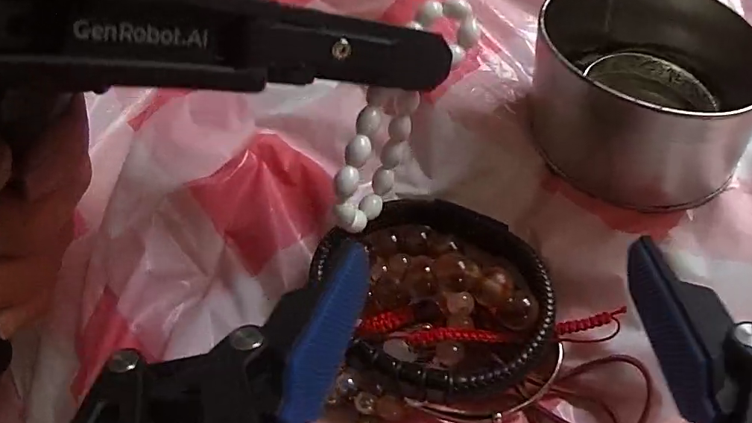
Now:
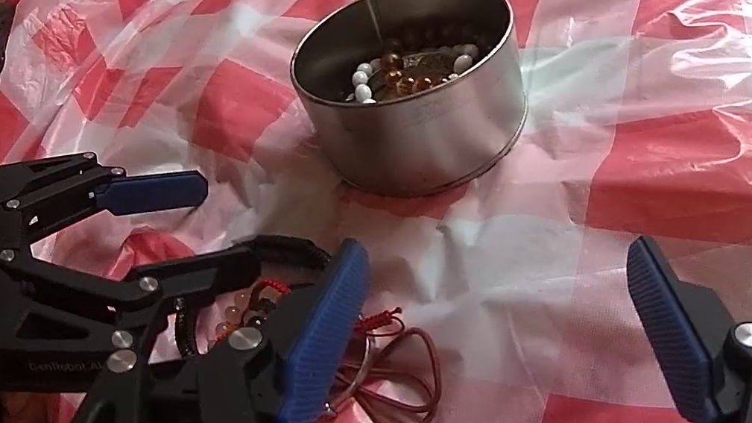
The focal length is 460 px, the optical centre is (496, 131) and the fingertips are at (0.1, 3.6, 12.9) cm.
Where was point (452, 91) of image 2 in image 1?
[718, 123]
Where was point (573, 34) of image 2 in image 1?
out of view
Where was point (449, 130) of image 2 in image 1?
[690, 157]
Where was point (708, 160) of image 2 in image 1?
out of view
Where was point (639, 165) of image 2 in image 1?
out of view
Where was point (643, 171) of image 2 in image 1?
out of view
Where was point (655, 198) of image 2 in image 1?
out of view
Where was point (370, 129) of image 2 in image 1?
[615, 125]
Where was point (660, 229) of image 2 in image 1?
out of view
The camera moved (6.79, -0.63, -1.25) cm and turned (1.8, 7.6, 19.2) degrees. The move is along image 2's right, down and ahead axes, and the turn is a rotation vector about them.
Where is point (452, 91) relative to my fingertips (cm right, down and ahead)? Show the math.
In image 1: (718, 123)
Lens distortion: too large to triangulate
Depth by eye ≈ 15.6 cm
Right of the camera = (x - centre x) · depth / focal length = (452 - 496) · 15.6 / 460 = -1.5 cm
Down from the camera = (y - centre y) · depth / focal length = (91 - 131) · 15.6 / 460 = -1.4 cm
Offset = (right, down, depth) - fingertips = (-1.5, -1.4, 15.6) - (0.1, 3.6, 12.9) = (-1.6, -5.0, 2.7) cm
If I closed now, would that point be between the fingertips? no
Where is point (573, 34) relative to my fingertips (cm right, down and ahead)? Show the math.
In image 1: out of view, so can't triangulate
Depth by eye ≈ 22.3 cm
Right of the camera = (x - centre x) · depth / focal length = (573 - 496) · 22.3 / 460 = 3.7 cm
Down from the camera = (y - centre y) · depth / focal length = (34 - 131) · 22.3 / 460 = -4.7 cm
Offset = (right, down, depth) - fingertips = (3.7, -4.7, 22.3) - (0.1, 3.6, 12.9) = (3.6, -8.3, 9.4) cm
If I closed now, would that point be between the fingertips? no
